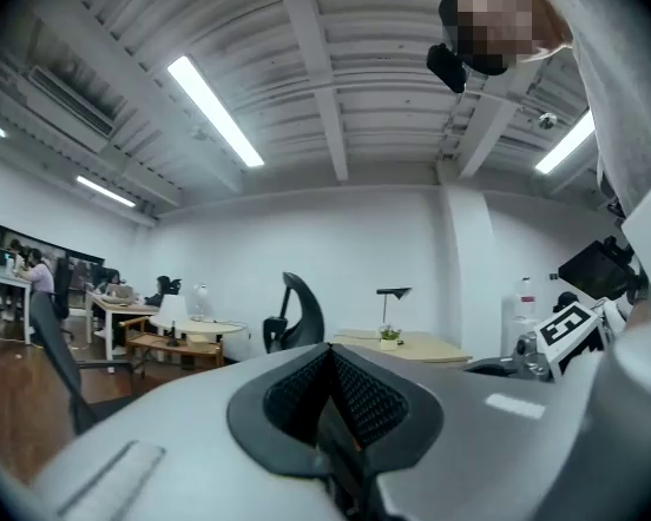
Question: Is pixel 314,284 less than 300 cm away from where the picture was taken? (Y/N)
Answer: Y

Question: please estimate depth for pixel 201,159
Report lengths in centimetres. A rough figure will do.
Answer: 177 cm

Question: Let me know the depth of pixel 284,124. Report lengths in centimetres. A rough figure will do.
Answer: 169 cm

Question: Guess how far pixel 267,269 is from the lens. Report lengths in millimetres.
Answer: 2330 mm

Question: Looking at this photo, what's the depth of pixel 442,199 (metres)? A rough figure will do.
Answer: 1.96 m

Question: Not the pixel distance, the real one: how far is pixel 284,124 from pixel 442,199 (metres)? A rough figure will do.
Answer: 2.12 m

